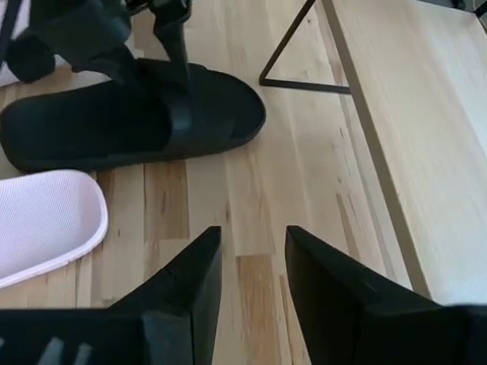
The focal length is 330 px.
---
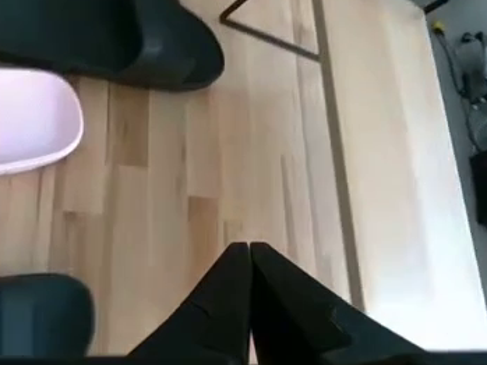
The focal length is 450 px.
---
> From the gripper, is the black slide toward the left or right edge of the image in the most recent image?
Left.
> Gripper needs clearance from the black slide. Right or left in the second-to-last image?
Right.
